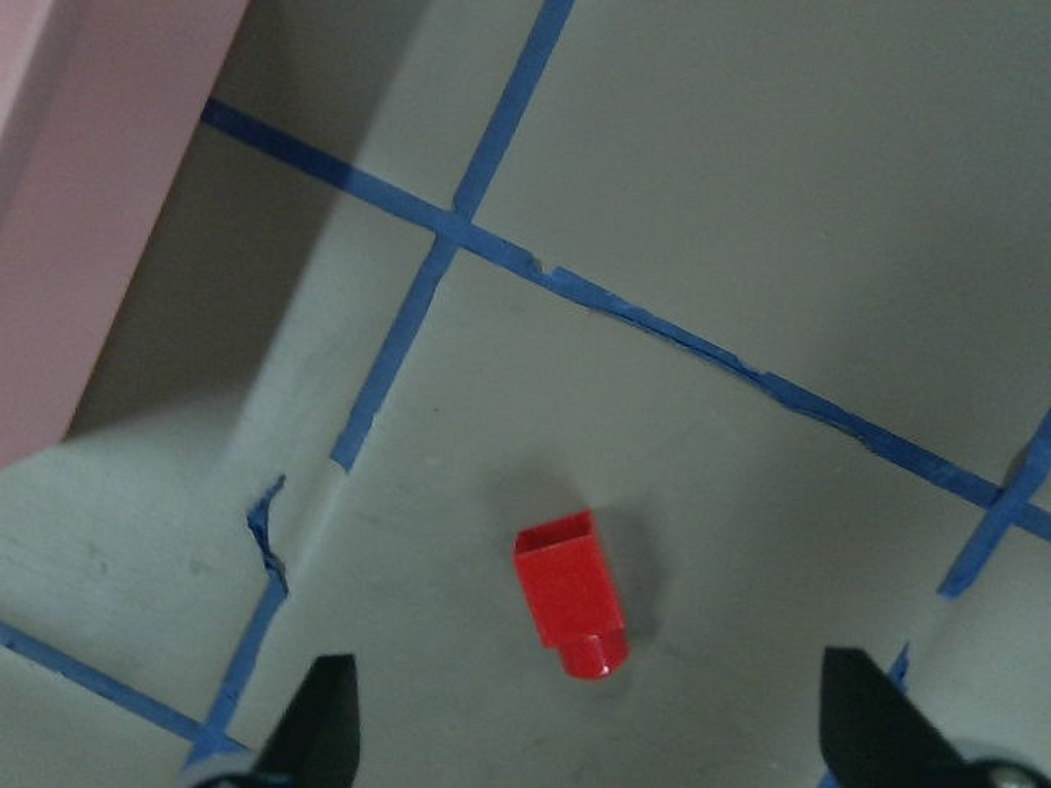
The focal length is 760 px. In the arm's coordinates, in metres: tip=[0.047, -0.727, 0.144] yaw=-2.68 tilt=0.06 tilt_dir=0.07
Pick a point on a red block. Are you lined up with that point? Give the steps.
Red block: at (560, 562)
Going straight down, the gripper lands at: (582, 538)
Offset right in the image ≈ -0.009 m
Offset up in the image ≈ -0.009 m
Image right, in the arm's axes = (cos(yaw), sin(yaw)) = (cos(-2.68), sin(-2.68)) = (-0.895, -0.445)
Image up, in the arm's axes = (-sin(yaw), cos(yaw)) = (0.445, -0.895)
Move = offset right × image right + offset up × image up = -0.009 × (-0.895, -0.445) + (-0.009) × (0.445, -0.895) = (0.004, 0.012) m
Goal = tip + move = (0.047, -0.727) + (0.004, 0.012) = (0.051, -0.715) m
Distance to move = √(0.004² + 0.012²) = 0.013 m
Lined up (within 0.02 m)? 0.013 < 0.02, so yes
